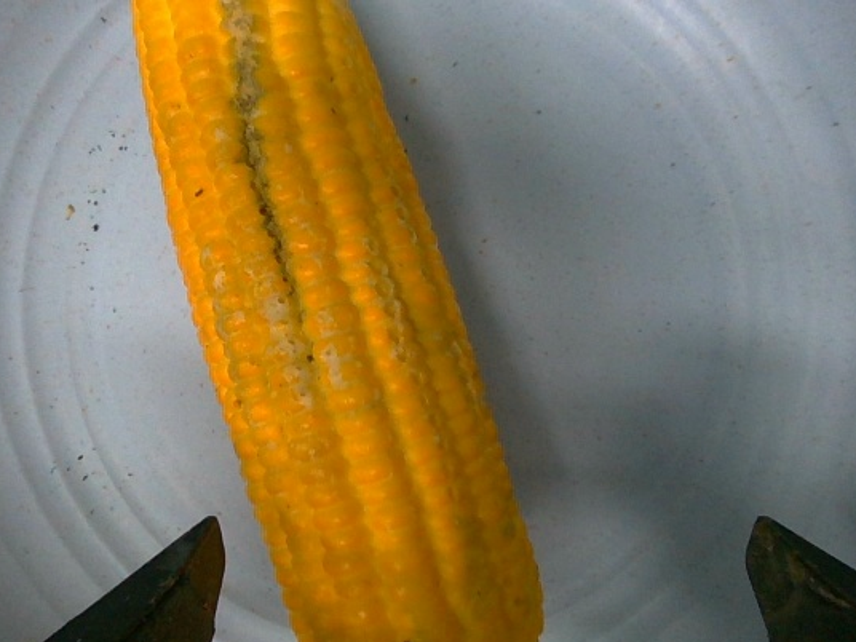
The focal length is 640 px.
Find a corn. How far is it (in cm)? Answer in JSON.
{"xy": [329, 320], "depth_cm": 9.9}
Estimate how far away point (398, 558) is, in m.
0.099
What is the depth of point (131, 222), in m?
0.144
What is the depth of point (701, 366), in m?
0.148
